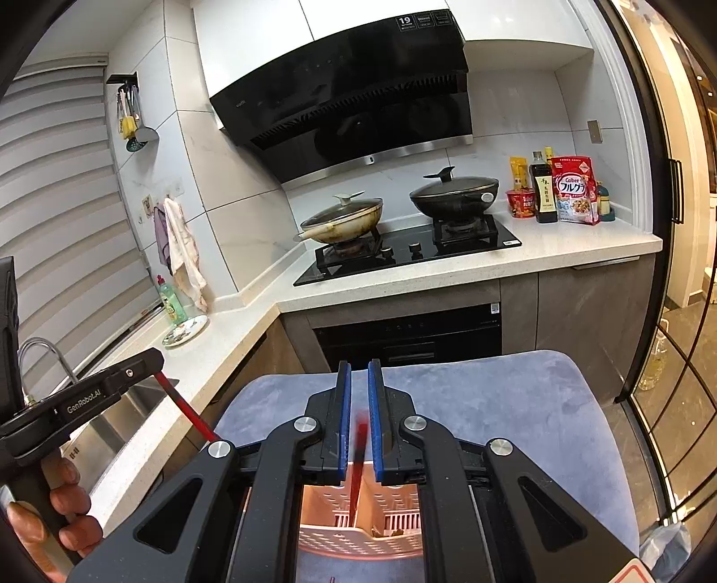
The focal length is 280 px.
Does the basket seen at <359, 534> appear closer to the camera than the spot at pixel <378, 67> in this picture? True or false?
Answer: true
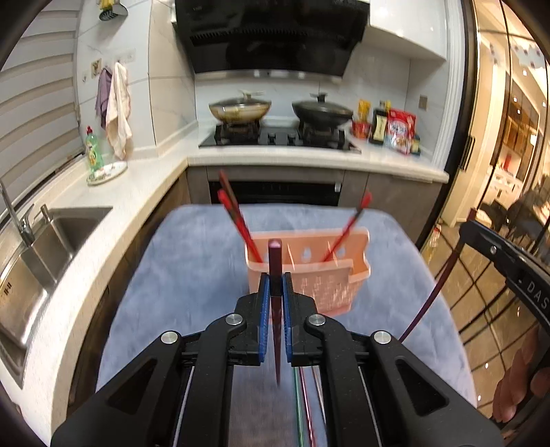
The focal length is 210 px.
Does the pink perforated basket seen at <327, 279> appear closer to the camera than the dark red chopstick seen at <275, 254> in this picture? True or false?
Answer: false
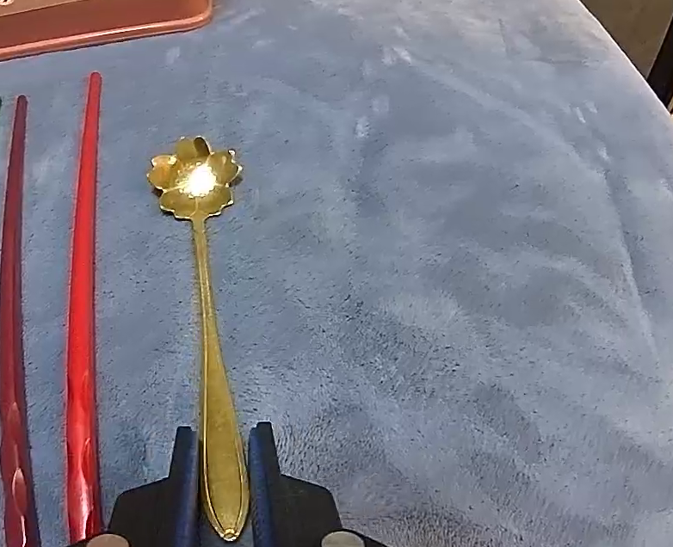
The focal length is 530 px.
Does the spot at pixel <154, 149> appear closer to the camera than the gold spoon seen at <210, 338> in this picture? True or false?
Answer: false
